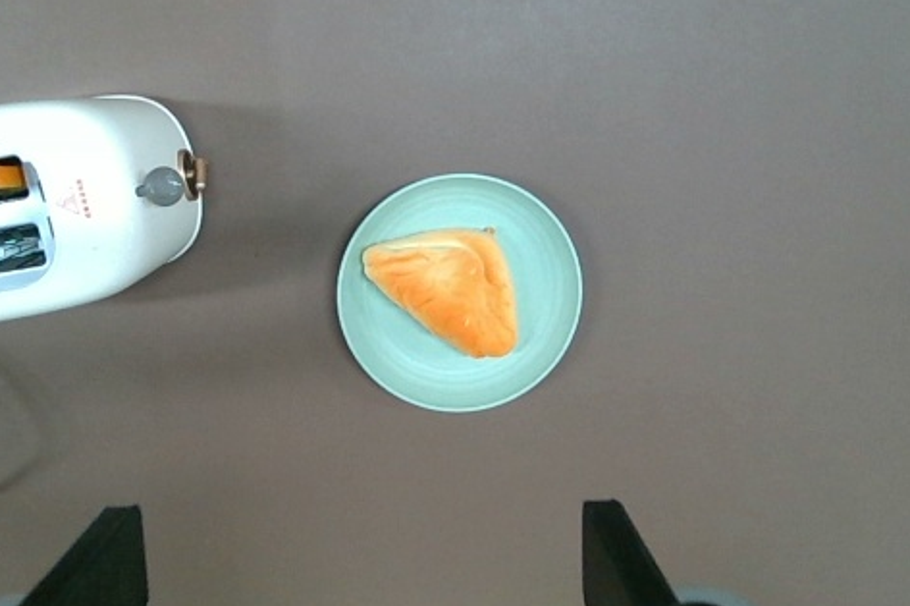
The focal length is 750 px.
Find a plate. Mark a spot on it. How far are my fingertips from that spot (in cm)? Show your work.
Where the fingertips would meet: at (370, 496), depth ~ 15.5 cm
Plate: at (411, 363), depth ~ 62.8 cm
Forward = object depth - fingertip depth = 62.8 - 15.5 = 47.3 cm
Right of the fingertips ~ 0.5 cm
Down from the fingertips ~ 5.0 cm
Straight-line distance = sqrt(forward**2 + right**2 + down**2) = sqrt(47.3**2 + 0.5**2 + 5.0**2) = 47.6 cm
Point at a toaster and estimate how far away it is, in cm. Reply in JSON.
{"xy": [107, 211], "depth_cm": 44.4}
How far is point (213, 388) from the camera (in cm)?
63.4
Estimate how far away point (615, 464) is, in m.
0.661
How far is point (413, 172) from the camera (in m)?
0.609
